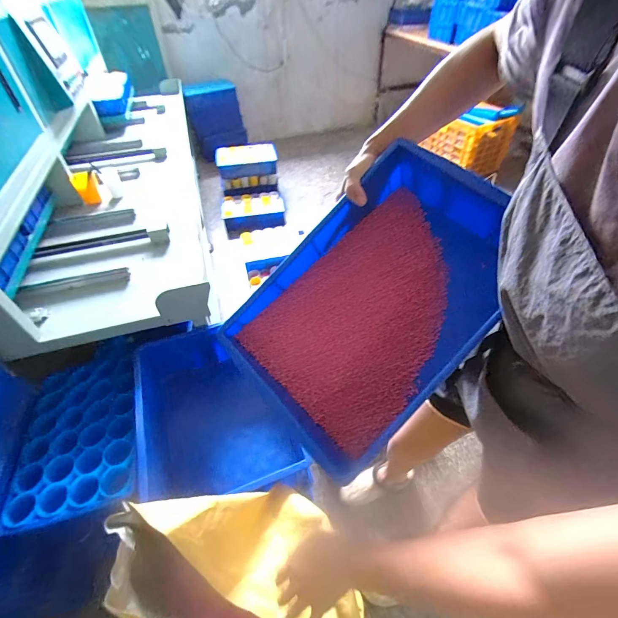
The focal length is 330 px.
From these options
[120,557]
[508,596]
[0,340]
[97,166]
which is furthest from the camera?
[97,166]

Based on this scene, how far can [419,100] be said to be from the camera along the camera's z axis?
1.590 feet

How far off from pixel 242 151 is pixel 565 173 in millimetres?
2277

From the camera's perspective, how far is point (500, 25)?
41.0cm

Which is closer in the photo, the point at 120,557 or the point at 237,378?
the point at 120,557

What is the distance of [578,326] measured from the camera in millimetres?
212

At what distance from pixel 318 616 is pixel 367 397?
28.1 cm

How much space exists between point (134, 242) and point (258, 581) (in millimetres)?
1003

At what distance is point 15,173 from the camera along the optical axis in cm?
125.1

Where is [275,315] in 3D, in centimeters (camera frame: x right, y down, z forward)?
(-5.3, 1.1, 51.7)

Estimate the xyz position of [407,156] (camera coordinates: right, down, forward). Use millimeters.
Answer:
(152, -234, 507)

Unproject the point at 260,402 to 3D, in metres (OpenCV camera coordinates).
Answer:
(-0.141, 0.268, 0.950)

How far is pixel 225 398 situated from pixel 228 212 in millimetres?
1443

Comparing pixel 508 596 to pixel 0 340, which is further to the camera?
pixel 0 340

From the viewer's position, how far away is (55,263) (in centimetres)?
108.8

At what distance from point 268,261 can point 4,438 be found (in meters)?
1.153

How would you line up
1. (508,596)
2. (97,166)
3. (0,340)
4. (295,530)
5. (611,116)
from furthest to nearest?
1. (97,166)
2. (0,340)
3. (295,530)
4. (508,596)
5. (611,116)

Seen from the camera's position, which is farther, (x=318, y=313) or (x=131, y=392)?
(x=131, y=392)

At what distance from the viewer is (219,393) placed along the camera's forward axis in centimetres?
93.9

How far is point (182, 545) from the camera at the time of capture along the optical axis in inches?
20.46

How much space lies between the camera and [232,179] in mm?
2228

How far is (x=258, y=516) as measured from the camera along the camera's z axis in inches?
24.59

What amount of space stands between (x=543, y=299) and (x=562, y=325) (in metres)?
0.026
